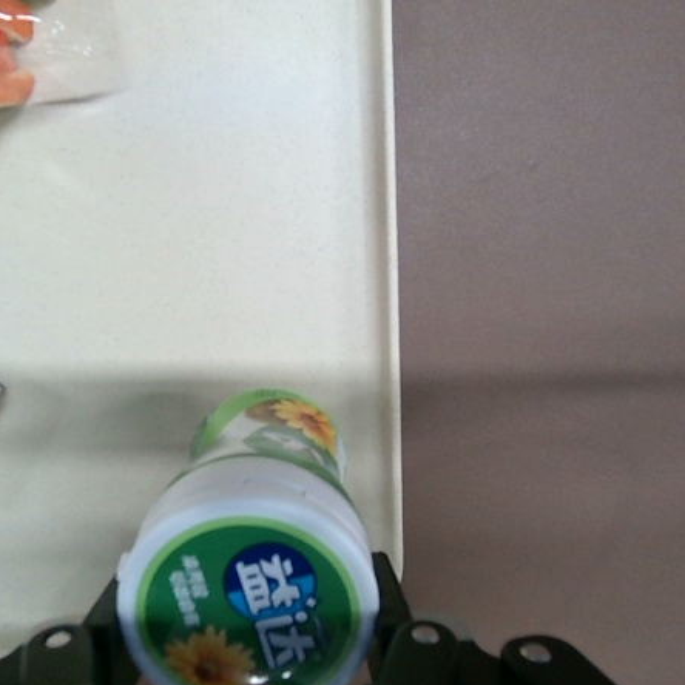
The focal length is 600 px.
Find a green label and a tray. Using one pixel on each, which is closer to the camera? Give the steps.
Green label: at (247, 610), depth ≈ 12.0 cm
Tray: at (150, 250), depth ≈ 21.7 cm
Compare the depths: 12.0 < 21.7
Closer to the camera: green label
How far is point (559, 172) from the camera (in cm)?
21.3
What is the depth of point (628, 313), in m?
0.222
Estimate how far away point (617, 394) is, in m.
0.227
